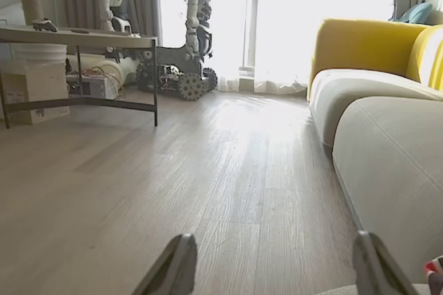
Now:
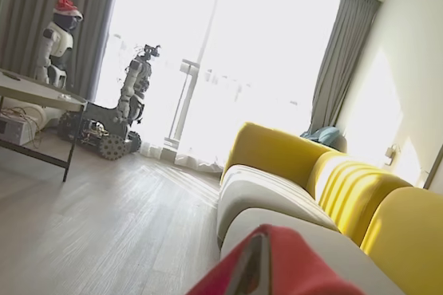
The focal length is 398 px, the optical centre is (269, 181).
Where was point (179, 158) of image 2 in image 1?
[258, 85]
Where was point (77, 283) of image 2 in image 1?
[196, 210]
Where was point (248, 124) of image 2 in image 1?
[327, 21]
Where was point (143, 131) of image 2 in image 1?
[216, 67]
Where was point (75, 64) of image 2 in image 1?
[136, 13]
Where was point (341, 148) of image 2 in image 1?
[439, 22]
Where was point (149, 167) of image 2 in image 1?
[231, 99]
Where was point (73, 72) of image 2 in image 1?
[136, 21]
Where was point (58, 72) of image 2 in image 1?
[122, 22]
